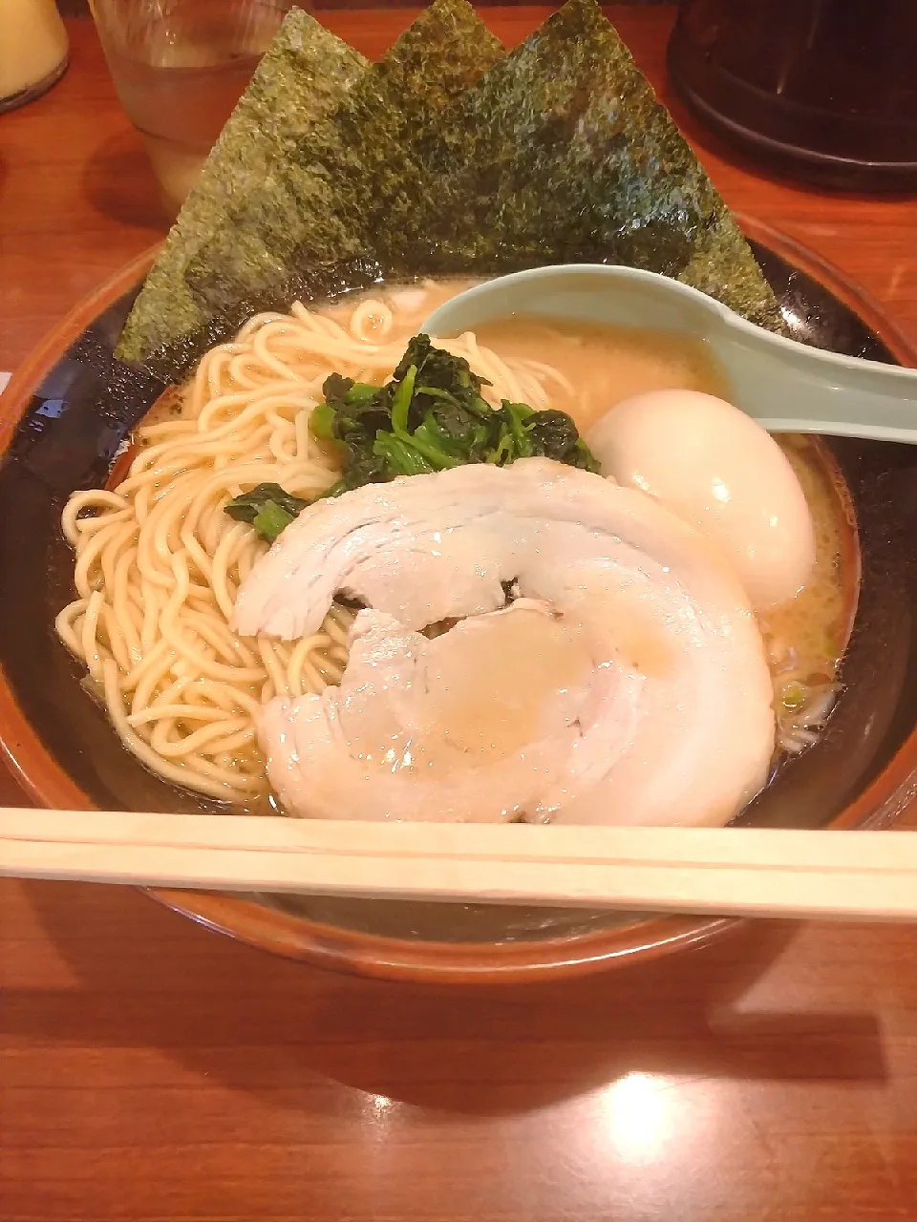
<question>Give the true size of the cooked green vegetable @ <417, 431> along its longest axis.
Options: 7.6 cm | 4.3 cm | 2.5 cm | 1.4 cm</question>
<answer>7.6 cm</answer>
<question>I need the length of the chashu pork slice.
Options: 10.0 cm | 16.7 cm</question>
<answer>10.0 cm</answer>
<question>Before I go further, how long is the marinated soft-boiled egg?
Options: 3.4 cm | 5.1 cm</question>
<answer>5.1 cm</answer>
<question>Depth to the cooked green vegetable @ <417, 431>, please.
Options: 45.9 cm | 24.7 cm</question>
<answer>24.7 cm</answer>
